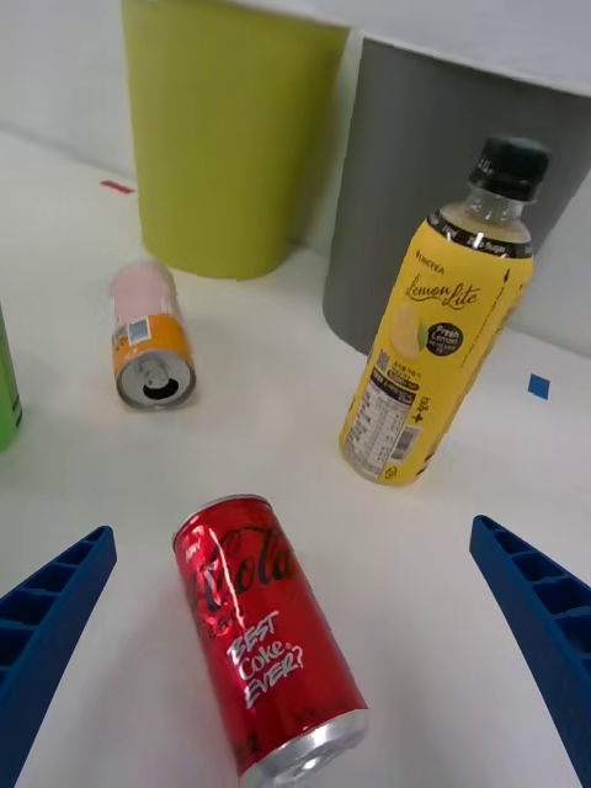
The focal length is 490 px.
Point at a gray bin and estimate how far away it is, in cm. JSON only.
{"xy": [431, 185], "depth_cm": 33.8}
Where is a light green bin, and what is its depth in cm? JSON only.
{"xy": [221, 128], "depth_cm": 40.9}
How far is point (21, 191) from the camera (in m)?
0.580
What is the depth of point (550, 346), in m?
0.537
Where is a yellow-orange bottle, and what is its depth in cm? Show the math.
Pixel: (436, 336)
Endpoints: (372, 479), (523, 139)
Size in the image = √((523 − 372)² + (479 − 139)²) = 372 px
True size ≈ 20.6 cm
Distance from the camera = focal length × true size / size in the image = 490 × 20.6 / 372 = 27.1 cm
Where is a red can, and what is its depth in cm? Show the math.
Pixel: (267, 631)
Endpoints: (205, 658), (328, 623)
Size in the image = √((328 − 205)² + (658 − 623)²) = 128 px
True size ≈ 5.1 cm
Distance from the camera = focal length × true size / size in the image = 490 × 5.1 / 128 = 19.5 cm
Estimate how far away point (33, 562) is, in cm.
23.8
